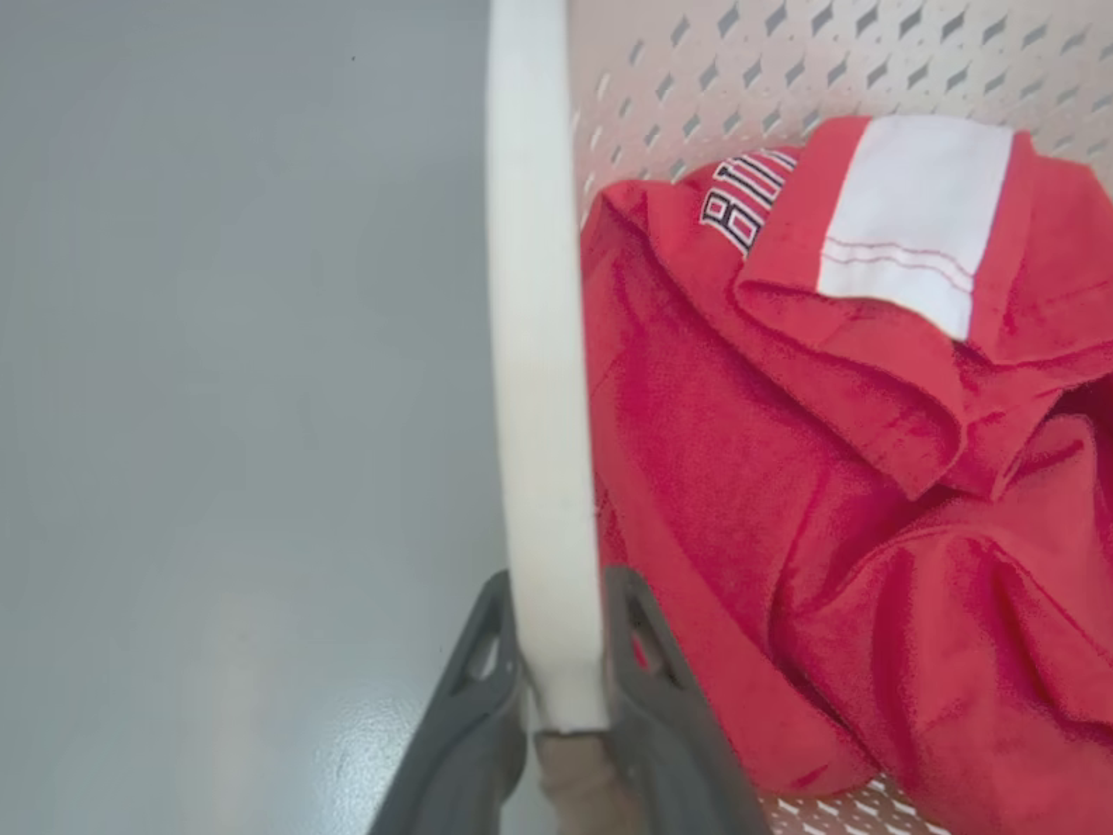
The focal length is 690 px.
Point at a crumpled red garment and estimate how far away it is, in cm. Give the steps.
Location: (904, 477)
Edge pixels: (886, 120), (944, 828)
Size in the image = √((944 − 886)² + (828 − 120)²) = 710 px
True size ≈ 17.7 cm
Distance = focal length × true size / size in the image = 690 × 17.7 / 710 = 17.2 cm
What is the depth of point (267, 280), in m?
0.220
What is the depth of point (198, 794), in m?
0.196
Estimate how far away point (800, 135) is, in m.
0.191
